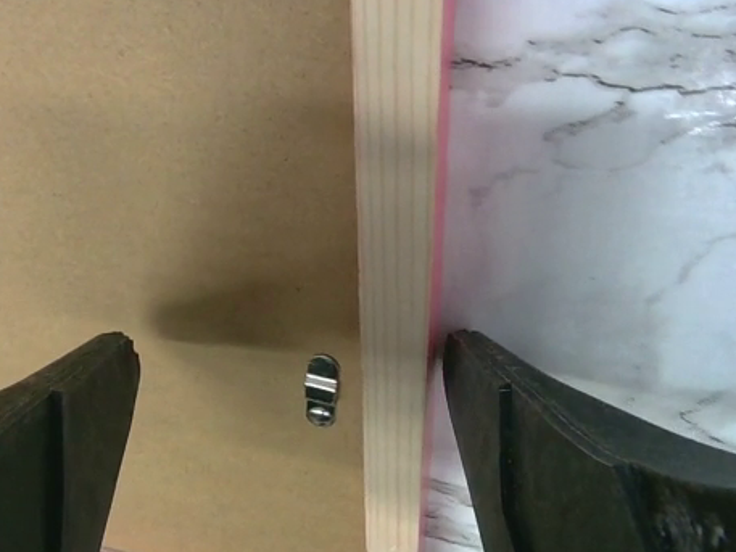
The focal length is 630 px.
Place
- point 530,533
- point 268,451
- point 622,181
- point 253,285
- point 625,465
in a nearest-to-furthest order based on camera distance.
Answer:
point 625,465, point 530,533, point 622,181, point 253,285, point 268,451

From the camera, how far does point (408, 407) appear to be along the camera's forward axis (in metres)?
0.14

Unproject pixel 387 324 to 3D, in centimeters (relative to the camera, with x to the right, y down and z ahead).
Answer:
(0.4, 1.0, 13.4)

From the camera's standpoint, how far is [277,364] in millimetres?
166

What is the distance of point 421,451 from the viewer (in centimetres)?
15.1

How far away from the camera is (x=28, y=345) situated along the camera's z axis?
0.18 meters

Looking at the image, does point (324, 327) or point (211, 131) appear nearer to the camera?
point (211, 131)

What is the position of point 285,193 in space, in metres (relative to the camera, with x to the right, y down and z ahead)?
(-0.018, -0.018, 0.140)

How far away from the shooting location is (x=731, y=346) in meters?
0.14

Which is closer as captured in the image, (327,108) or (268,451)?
(327,108)

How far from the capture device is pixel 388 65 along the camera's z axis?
0.11 m

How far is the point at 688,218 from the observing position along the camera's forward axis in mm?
126

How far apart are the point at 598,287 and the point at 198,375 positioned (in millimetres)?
106

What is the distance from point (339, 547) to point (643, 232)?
0.13 m

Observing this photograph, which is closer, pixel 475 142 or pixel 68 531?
pixel 68 531

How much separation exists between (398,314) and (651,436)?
0.185 feet

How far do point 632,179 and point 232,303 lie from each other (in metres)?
0.10

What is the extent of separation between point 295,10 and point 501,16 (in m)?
0.04

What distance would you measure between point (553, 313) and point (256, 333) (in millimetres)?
72

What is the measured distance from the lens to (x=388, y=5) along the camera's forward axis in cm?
10.3

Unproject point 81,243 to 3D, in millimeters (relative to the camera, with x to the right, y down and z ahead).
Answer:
(-75, -8, 160)

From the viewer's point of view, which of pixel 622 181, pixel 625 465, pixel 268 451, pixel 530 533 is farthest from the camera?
pixel 268 451

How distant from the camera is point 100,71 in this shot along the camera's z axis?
5.26 inches
